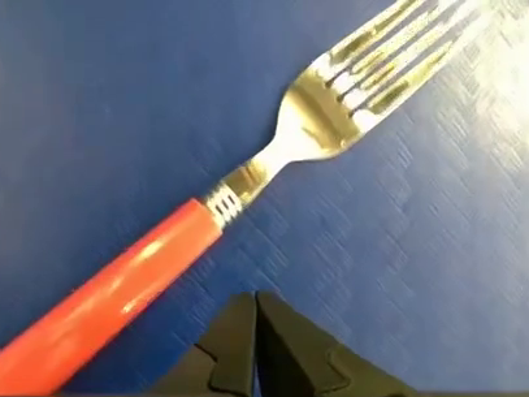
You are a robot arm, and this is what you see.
Input: Is the fork seen at column 134, row 289 right of the gripper or left of it?
Output: left
Input: From the gripper's perspective, how far above or below its aim is the fork seen at column 134, row 289 (millimeters)? A rough figure will do. Positive means up.
Output: 4
